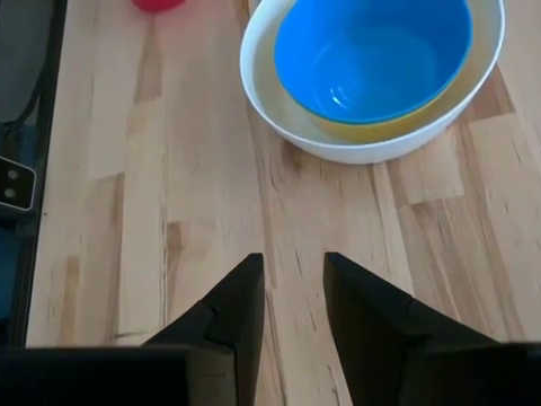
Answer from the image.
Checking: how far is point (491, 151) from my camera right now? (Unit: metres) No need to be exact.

0.24

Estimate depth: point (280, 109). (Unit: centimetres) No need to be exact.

24

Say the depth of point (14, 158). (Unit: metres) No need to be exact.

0.34

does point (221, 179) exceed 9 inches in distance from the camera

yes

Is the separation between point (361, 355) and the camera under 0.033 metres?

no

